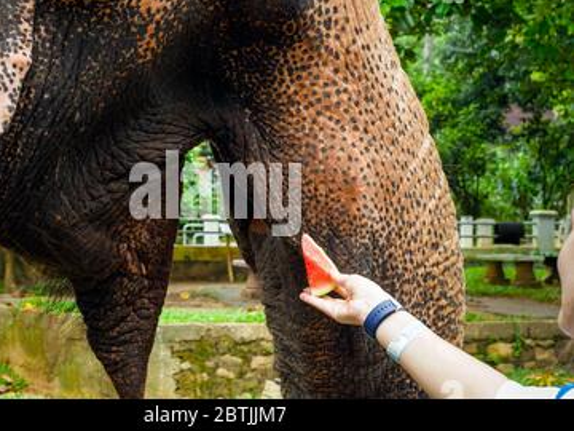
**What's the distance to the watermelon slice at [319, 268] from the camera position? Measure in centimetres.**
It's roughly 306.5 cm from the lens.

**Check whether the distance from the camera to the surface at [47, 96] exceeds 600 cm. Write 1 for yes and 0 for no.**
0

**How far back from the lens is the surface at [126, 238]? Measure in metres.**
The depth is 3.345 m.

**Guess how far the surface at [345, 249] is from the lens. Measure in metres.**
3.111 m or so.

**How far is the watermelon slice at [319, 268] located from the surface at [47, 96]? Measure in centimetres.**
I get 61.7 cm.

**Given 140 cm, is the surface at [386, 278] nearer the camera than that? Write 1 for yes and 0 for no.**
0

